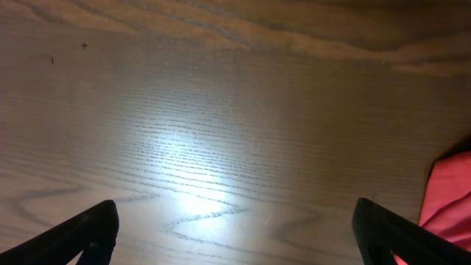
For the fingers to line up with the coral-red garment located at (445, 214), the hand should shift 0.242 m to the right.
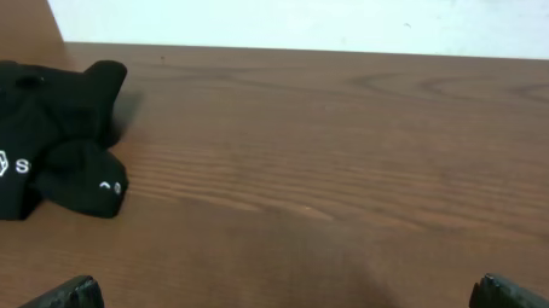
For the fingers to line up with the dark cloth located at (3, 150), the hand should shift 0.249 m to the left.
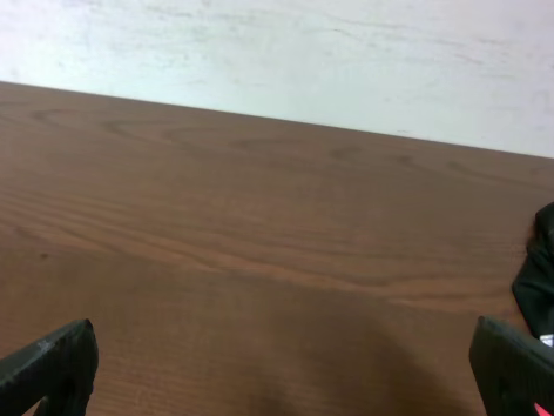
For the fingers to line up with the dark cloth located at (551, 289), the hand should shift 0.237 m to the right.
